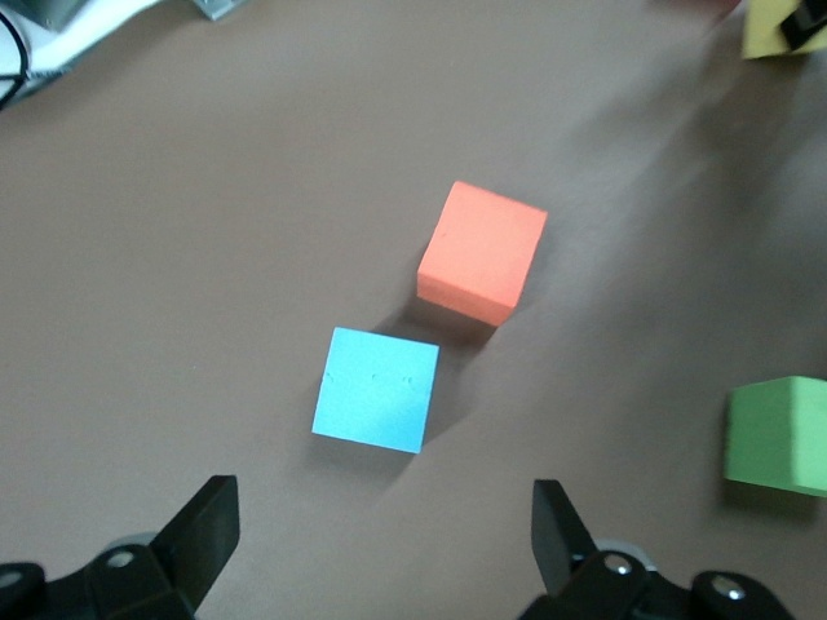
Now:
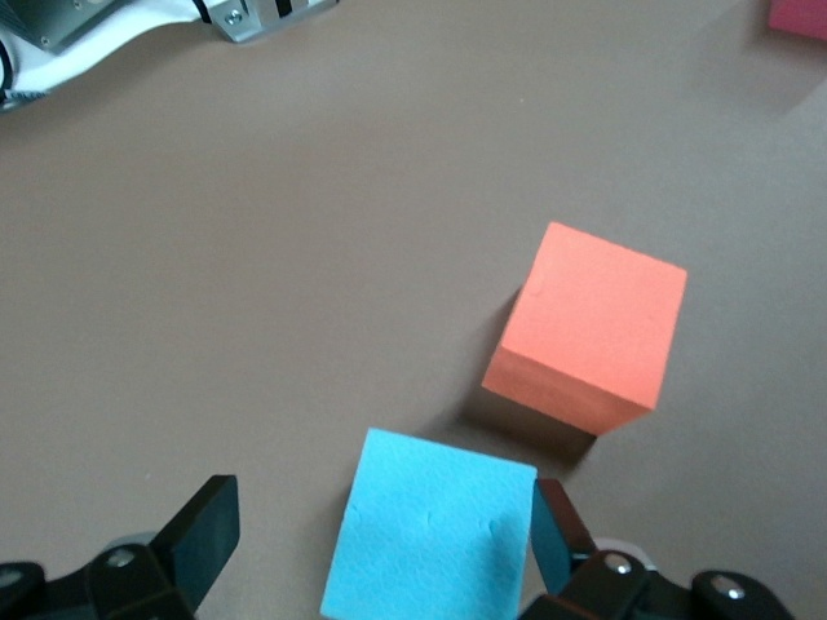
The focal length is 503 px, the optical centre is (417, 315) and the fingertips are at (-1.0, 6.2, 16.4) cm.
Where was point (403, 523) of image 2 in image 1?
[357, 382]
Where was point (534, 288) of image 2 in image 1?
[441, 231]
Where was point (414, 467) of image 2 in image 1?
[363, 349]
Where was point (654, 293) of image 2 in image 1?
[523, 230]
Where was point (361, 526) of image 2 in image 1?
[332, 384]
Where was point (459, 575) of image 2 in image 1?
[390, 408]
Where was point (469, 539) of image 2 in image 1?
[397, 389]
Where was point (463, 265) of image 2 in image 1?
[404, 206]
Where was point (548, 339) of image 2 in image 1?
[449, 265]
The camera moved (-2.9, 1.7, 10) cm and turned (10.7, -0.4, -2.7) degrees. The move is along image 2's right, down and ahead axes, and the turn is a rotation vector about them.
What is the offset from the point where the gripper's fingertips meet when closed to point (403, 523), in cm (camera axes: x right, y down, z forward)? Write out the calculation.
In image 1: (357, 382)
Lens distortion: small
Without the rotation = (357, 382) rotated by (-10.7, 0.4, 2.7) degrees = (353, 478)
Shift in x = 353 - 403 = -50 px
Pixels from centre = 353 - 417 = -64 px
Depth = (focal length * move right - pixels from centre * move ahead) / shift = (503 * (-2.9) - (-64) * 10) / (-50) = (-1458.7 - (-640)) / (-50) = -818.7 / (-50) = 16.4 cm
Right of the camera = (x - centre x) * depth / focal length = (403 - 417) * 16.4 / 503 = -0.5 cm
Down from the camera = (y - centre y) * depth / focal length = (523 - 315) * 16.4 / 503 = 6.8 cm
From the fingertips = (right, down, depth) - fingertips = (-0.5, 6.8, 16.4) - (-1.0, 6.2, 16.4) = (0.5, 0.6, 0.0) cm
Between the fingers? yes
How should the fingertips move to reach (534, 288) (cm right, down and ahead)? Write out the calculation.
In image 1: (441, 231)
Lens distortion: small
Without the rotation = (441, 231) rotated by (-10.7, 0.4, 2.7) degrees = (446, 327)
Shift in x = 446 - 534 = -88 px
Pixels from centre = 446 - 417 = 29 px
Depth = (focal length * move right - pixels from centre * move ahead) / shift = (503 * (-2.9) - 29 * 10) / (-88) = (-1458.7 - 290) / (-88) = -1748.7 / (-88) = 19.9 cm
Right of the camera = (x - centre x) * depth / focal length = (534 - 417) * 19.9 / 503 = 4.6 cm
Down from the camera = (y - centre y) * depth / focal length = (288 - 315) * 19.9 / 503 = -1.1 cm
From the fingertips = (right, down, depth) - fingertips = (4.6, -1.1, 19.9) - (-1.0, 6.2, 16.4) = (5.6, -7.3, 3.5) cm
Between the fingers? no
